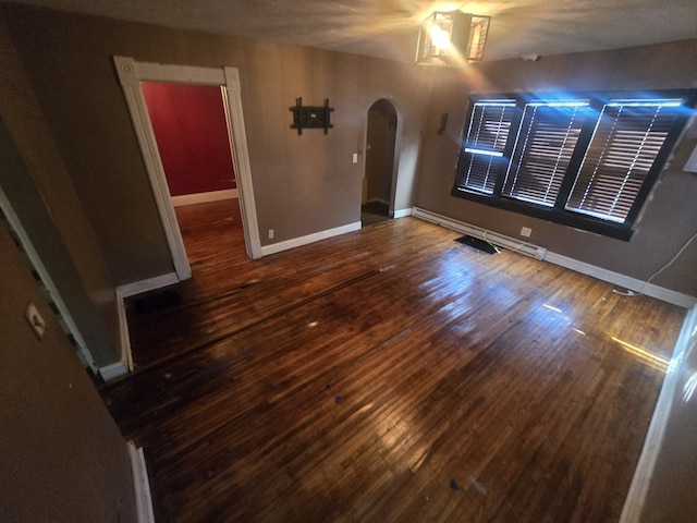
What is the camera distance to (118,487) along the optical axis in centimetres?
117

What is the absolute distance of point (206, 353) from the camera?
221 cm

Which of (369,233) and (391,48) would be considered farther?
(369,233)

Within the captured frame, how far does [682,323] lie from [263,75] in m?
4.82

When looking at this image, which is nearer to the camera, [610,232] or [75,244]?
[75,244]

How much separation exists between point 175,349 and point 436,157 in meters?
4.46

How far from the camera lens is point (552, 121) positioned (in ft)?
10.9

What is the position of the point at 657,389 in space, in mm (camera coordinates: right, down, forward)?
(2227, 923, 1998)

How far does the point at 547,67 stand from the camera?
3184mm

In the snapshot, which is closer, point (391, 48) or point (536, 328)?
point (536, 328)

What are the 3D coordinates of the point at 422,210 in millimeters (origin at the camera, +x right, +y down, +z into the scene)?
(1335, -920, 5031)

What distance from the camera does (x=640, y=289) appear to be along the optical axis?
3.07 meters

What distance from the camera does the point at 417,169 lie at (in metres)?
4.89

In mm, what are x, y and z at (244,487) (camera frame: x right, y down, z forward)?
(-541, 1174, 1439)

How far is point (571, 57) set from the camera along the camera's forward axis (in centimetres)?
300

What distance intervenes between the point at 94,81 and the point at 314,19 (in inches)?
70.6

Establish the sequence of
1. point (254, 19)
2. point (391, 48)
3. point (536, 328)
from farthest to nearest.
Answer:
point (391, 48) → point (536, 328) → point (254, 19)

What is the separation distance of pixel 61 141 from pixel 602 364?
462cm

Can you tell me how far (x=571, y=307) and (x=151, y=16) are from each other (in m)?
4.49

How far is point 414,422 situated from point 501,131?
387cm

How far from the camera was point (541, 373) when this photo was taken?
212cm

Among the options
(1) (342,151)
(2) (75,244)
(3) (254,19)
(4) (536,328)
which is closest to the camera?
(2) (75,244)

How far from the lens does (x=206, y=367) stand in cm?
209
